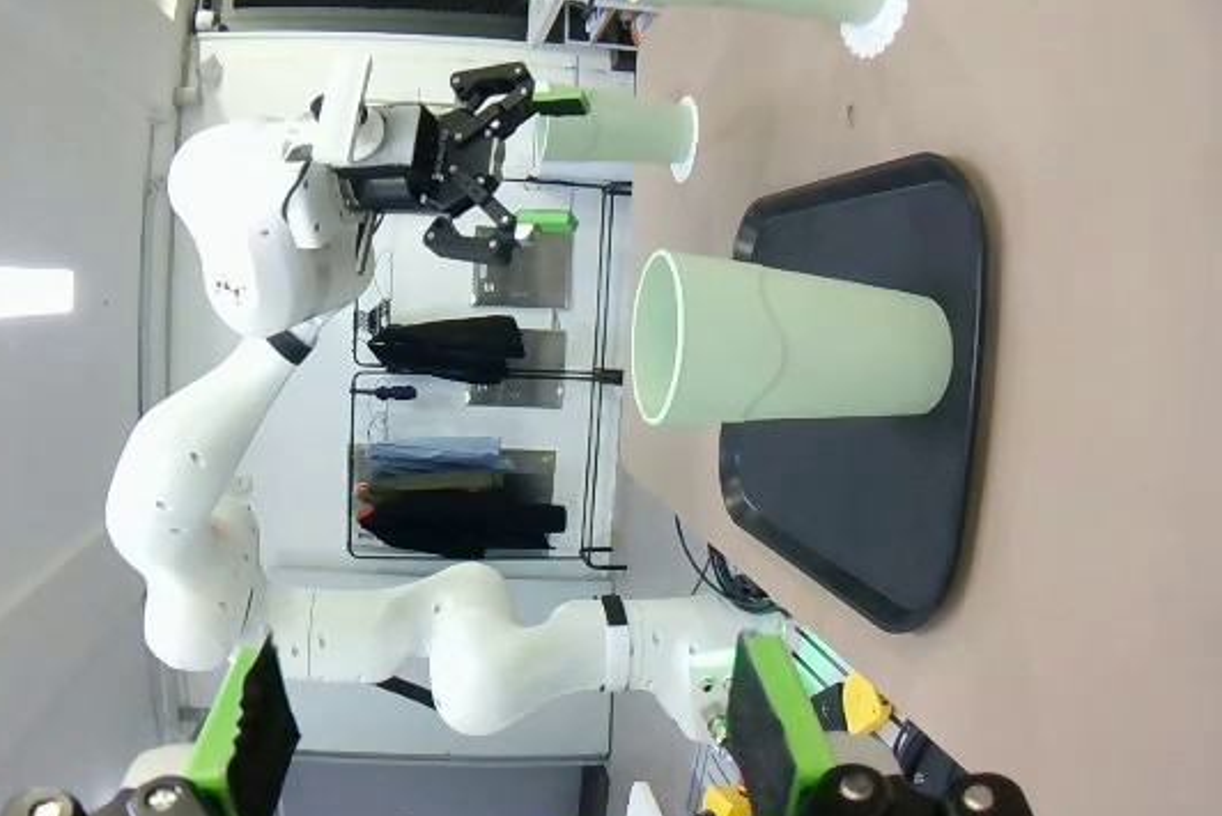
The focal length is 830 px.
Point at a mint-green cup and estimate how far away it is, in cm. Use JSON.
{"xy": [733, 341], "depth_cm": 36.9}
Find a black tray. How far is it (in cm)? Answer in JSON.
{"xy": [857, 502], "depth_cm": 48.7}
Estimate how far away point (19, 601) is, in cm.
273.3
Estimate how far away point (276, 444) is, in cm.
414.7
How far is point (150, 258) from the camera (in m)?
3.98
